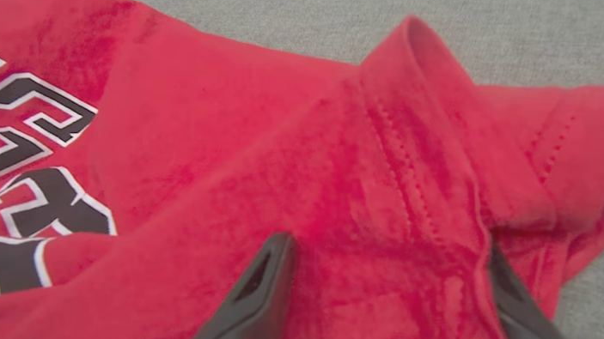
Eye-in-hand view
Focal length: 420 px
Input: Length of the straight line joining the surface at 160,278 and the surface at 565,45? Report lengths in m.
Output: 0.148 m
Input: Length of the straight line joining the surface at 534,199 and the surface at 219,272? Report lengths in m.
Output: 0.075 m
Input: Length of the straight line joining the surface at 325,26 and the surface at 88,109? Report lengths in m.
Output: 0.115 m
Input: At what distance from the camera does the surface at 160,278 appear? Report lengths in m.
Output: 0.109 m
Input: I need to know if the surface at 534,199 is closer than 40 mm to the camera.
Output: no
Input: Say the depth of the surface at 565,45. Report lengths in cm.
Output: 13.9 cm
